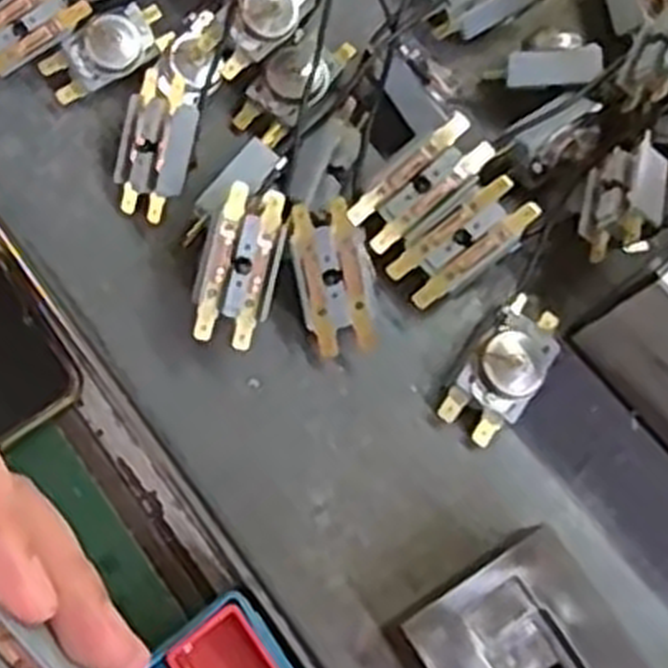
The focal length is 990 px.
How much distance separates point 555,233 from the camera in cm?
43.5

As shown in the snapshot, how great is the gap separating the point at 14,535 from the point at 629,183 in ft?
0.908

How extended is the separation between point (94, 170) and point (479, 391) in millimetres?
177

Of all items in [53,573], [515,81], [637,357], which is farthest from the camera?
[515,81]

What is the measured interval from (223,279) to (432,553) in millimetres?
128

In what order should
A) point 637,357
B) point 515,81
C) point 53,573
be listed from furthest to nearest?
point 515,81, point 637,357, point 53,573

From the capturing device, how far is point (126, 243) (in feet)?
1.313

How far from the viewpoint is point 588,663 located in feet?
1.227

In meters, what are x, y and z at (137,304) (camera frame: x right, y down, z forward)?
(-0.079, -0.011, 0.398)

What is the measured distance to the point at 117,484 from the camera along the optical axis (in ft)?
1.346

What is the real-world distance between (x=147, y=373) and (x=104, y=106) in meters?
0.119

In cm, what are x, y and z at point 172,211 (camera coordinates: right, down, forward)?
(-6.6, -5.0, 40.4)

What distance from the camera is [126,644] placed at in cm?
23.2

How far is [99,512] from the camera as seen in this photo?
408 millimetres

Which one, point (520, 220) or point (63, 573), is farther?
point (520, 220)

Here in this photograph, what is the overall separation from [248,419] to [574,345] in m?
0.132

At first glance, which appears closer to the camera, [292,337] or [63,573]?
[63,573]

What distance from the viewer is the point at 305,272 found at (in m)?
0.395

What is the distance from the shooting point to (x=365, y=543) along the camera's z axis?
0.394m

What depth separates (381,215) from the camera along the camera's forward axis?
1.317 ft

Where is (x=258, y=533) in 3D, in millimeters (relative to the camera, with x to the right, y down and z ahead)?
(-30, 73, 389)

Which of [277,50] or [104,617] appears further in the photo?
[277,50]

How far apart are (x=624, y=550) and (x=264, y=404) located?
0.144 m
